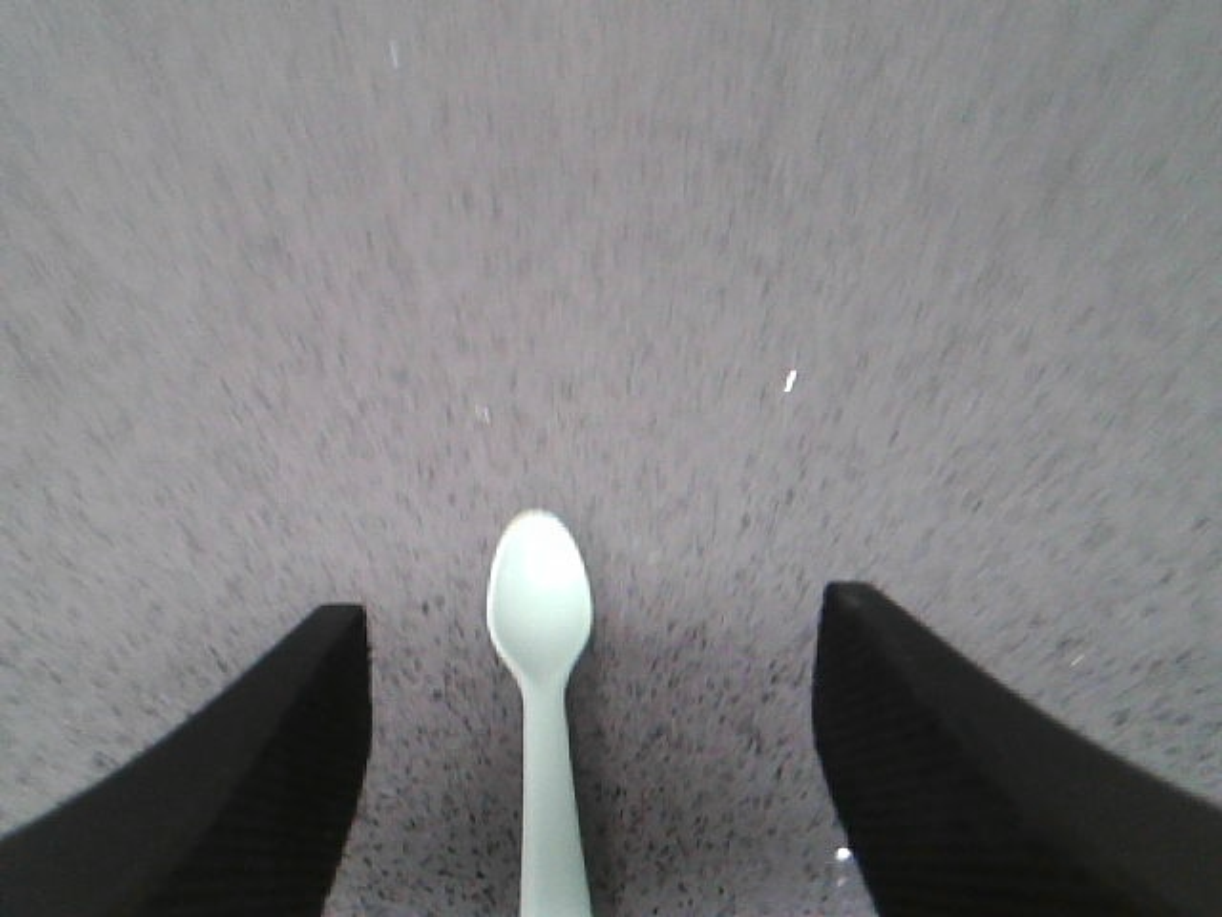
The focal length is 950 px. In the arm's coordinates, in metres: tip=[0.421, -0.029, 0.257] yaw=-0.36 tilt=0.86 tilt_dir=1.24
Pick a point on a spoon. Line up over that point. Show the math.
Spoon: pixel (541, 610)
Going straight down, the gripper lands at: (596, 809)
Error right in the image ≈ -0.017 m
Error up in the image ≈ 0.058 m
Image right, in the arm's axes = (cos(yaw), sin(yaw)) = (cos(-0.36), sin(-0.36)) = (0.936, -0.352)
Image up, in the arm's axes = (-sin(yaw), cos(yaw)) = (0.352, 0.936)
Move = error right · image right + error up · image up = -0.017 · (0.936, -0.352) + 0.058 · (0.352, 0.936) = (0.005, 0.060) m
Goal = tip + move = (0.421, -0.029) + (0.005, 0.060) = (0.426, 0.031) m
Length of the move = √(0.005² + 0.060²) = 0.060 m
Already lined up (within 0.02 m)? 0.060 ≥ 0.02, so no
